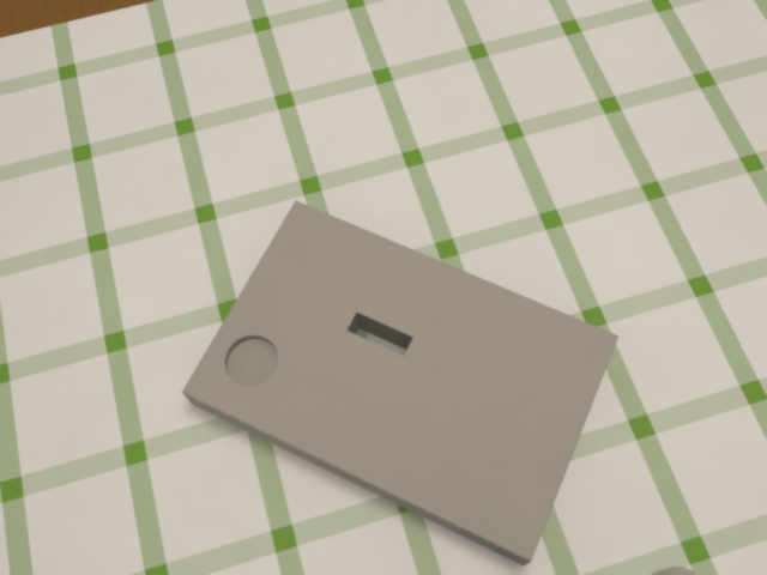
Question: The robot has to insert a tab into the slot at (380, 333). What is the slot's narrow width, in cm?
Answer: 1

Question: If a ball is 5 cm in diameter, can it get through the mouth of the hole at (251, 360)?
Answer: no

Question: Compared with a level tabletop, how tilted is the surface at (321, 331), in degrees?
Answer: 0

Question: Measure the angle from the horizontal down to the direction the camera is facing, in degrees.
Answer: 67

